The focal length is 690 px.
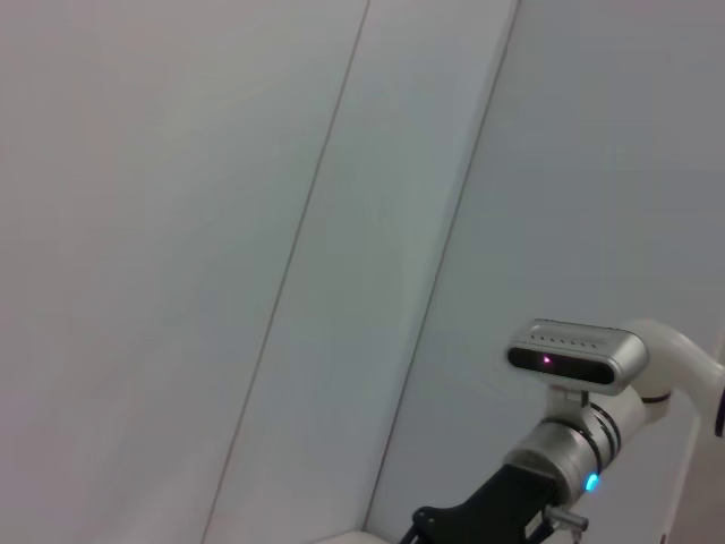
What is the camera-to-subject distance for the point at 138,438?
59.2 centimetres

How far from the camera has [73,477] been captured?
0.541m

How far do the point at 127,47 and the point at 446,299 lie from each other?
660 millimetres

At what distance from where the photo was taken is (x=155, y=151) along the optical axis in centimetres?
52.7

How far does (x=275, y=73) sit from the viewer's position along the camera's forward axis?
0.623 m

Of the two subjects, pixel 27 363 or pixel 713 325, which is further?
pixel 713 325

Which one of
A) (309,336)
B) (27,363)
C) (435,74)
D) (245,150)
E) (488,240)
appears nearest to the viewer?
(27,363)

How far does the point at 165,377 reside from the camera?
601mm

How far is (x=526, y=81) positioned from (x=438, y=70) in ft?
0.661

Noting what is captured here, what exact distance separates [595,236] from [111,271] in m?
0.681

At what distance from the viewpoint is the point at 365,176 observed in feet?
2.631

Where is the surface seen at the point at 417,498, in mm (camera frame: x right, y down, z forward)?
(91, 329, 1023)

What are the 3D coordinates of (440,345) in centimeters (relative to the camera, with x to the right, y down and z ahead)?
(12.7, 10.6, 103.7)

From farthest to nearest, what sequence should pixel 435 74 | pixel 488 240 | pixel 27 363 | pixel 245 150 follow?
pixel 488 240
pixel 435 74
pixel 245 150
pixel 27 363

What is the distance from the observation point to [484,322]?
1.012 metres

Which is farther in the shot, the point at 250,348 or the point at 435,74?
the point at 435,74

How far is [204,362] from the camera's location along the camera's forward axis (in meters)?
0.639

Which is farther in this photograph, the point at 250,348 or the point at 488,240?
the point at 488,240

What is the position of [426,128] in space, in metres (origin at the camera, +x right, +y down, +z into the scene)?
(0.093, -0.192, 0.904)

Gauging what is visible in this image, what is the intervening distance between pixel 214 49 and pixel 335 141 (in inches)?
8.07

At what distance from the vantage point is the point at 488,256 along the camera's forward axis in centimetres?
102.1

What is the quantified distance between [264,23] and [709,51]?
0.656m

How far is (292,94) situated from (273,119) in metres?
0.035
